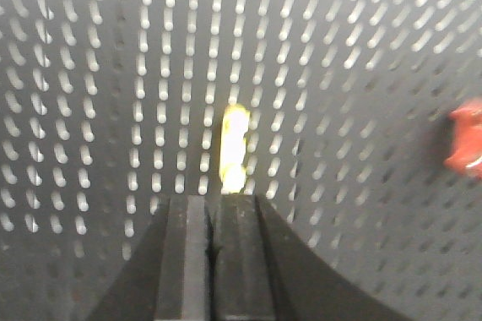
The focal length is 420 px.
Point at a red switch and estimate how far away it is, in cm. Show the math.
Position in the image: (466, 159)
Edges: (463, 104), (463, 173)
Apparent size = 173 - 104 = 69 px
True size ≈ 4.8 cm
Depth = focal length * true size / apparent size = 420 * 4.8 / 69 = 29.2 cm
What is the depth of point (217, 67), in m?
0.281
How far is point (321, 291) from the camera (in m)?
0.066
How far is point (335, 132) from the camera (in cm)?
28.8
